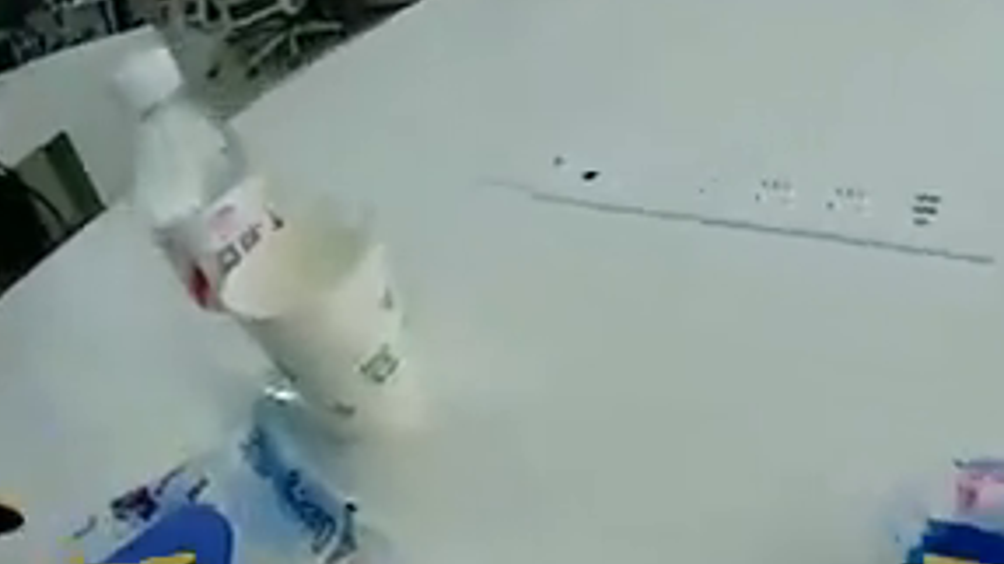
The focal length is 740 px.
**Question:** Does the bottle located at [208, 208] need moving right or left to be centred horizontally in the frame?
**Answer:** right

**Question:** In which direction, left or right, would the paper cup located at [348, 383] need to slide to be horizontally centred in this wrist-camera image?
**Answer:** right

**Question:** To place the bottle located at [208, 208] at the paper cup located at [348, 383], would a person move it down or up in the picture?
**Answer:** down

